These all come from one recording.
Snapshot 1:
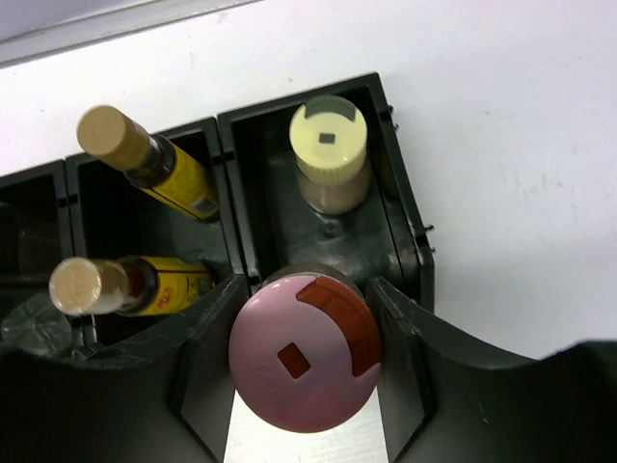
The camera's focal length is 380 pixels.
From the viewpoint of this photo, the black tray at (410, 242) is 0.26 metres away.
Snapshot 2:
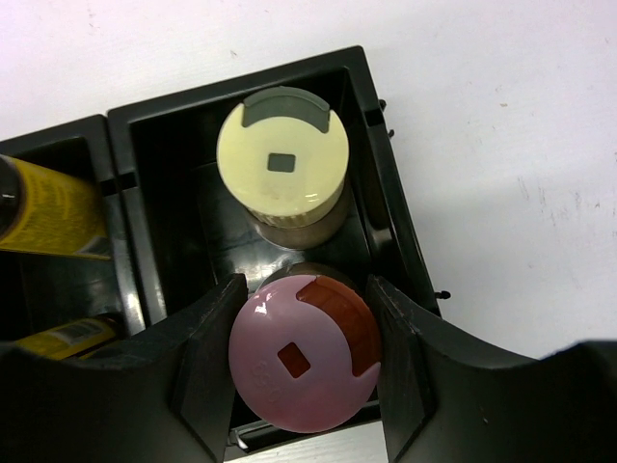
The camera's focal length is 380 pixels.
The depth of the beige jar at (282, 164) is 0.13 metres.
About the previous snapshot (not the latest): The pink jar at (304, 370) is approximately 0.05 metres in width.
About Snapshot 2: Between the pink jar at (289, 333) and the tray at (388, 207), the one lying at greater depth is the tray.
